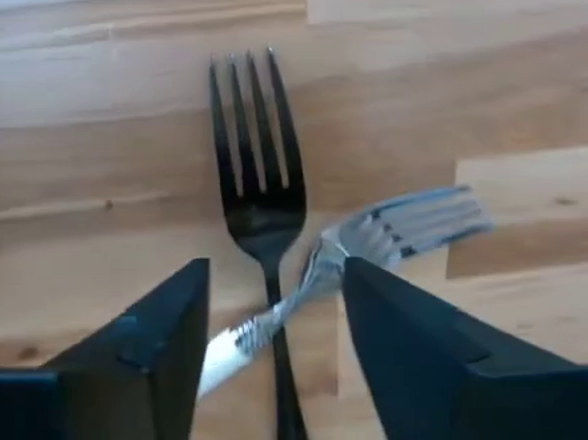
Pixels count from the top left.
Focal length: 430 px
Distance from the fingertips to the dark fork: three centimetres.
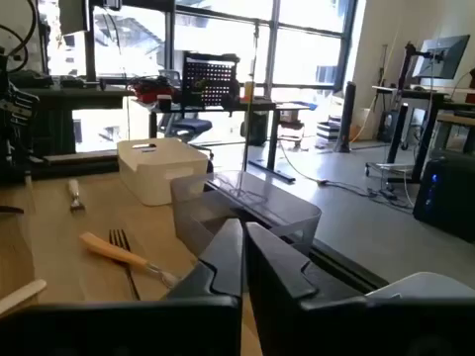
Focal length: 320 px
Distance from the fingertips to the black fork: thirty-nine centimetres.
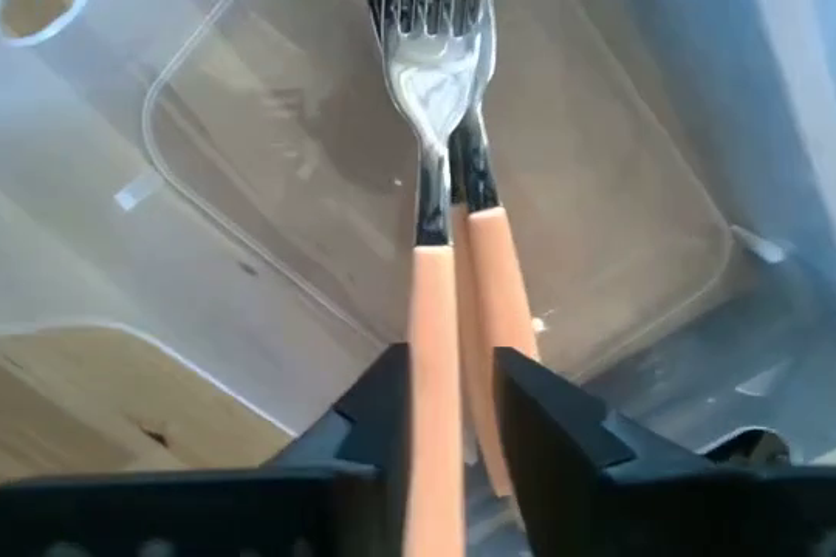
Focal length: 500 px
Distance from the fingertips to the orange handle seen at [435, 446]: two centimetres.
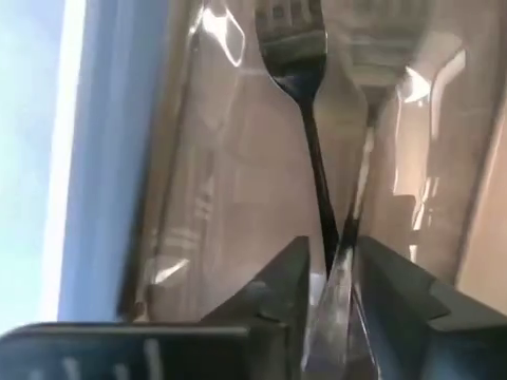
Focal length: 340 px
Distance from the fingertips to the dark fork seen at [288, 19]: eight centimetres.
